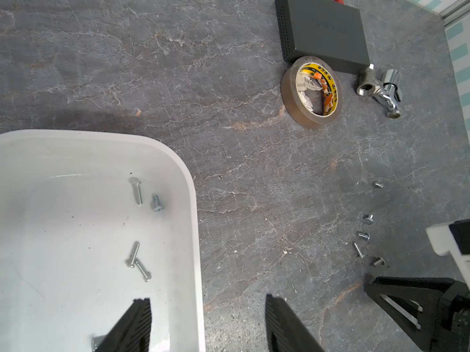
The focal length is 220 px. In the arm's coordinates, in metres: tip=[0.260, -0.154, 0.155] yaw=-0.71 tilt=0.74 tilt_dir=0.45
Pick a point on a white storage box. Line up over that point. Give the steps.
White storage box: at (24, 236)
Where the gripper would land: (158, 270)
Error right in the image ≈ -0.117 m
Error up in the image ≈ 0.032 m
Image right, in the arm's axes = (cos(yaw), sin(yaw)) = (cos(-0.71), sin(-0.71)) = (0.758, -0.652)
Image up, in the arm's axes = (-sin(yaw), cos(yaw)) = (0.652, 0.758)
Move = error right × image right + error up × image up = -0.117 × (0.758, -0.652) + 0.032 × (0.652, 0.758) = (-0.068, 0.101) m
Goal = tip + move = (0.260, -0.154) + (-0.068, 0.101) = (0.192, -0.053) m
Distance to move = √((-0.068)² + 0.101²) = 0.122 m
Already lined up (within 0.02 m)? 0.122 ≥ 0.02, so no
